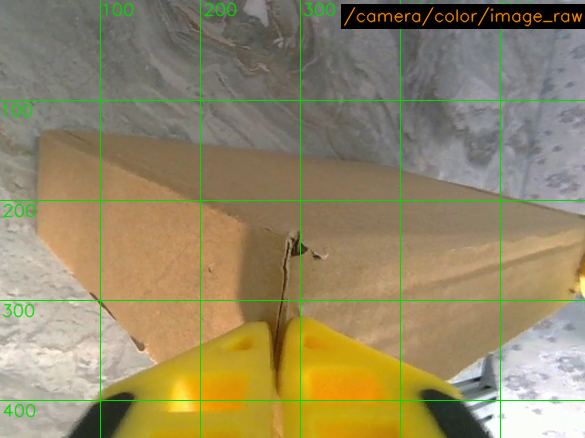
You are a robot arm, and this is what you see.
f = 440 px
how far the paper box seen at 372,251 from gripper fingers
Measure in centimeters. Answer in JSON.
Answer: {"estimate_cm": 3.4}
